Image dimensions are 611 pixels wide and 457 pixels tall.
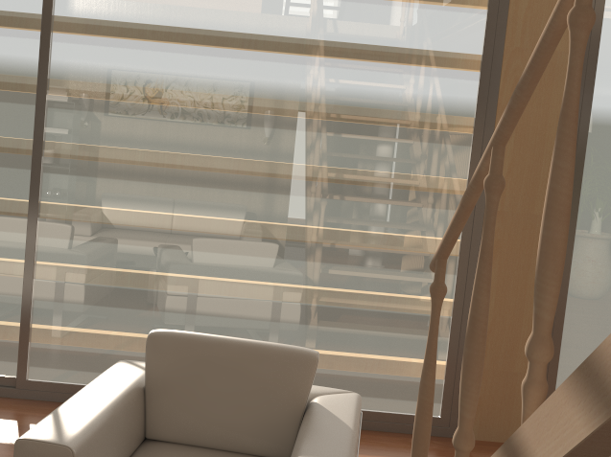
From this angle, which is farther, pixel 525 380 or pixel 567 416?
pixel 525 380

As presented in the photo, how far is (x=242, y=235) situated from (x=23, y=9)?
60.5 inches

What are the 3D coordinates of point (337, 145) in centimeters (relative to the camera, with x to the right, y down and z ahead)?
(15, -41, 419)

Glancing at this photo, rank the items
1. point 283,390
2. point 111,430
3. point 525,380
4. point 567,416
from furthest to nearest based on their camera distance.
point 283,390 → point 111,430 → point 525,380 → point 567,416

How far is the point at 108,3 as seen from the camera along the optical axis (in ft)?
13.2

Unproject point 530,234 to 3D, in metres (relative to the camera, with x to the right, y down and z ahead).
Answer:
(1.11, 0.03, 4.31)

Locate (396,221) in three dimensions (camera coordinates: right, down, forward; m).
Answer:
(0.45, -0.03, 4.25)

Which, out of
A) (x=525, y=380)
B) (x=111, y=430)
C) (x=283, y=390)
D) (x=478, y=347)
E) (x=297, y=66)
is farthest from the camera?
(x=297, y=66)

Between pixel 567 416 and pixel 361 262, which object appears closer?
pixel 567 416

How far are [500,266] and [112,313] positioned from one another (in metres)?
1.94

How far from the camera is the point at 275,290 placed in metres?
4.24

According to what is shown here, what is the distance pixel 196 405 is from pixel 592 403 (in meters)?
1.61

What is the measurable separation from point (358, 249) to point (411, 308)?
40 cm

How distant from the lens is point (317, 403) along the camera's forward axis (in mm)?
2778

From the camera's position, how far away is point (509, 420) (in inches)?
173

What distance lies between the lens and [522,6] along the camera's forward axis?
13.7 feet

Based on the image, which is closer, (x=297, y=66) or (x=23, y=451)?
(x=23, y=451)

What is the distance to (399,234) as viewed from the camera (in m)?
4.26

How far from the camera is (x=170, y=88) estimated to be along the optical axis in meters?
4.09

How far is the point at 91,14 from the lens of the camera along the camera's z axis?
159 inches

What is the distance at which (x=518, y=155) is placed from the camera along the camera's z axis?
4.26 metres

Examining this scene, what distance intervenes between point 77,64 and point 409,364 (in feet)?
7.27

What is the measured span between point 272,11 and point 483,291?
239 centimetres
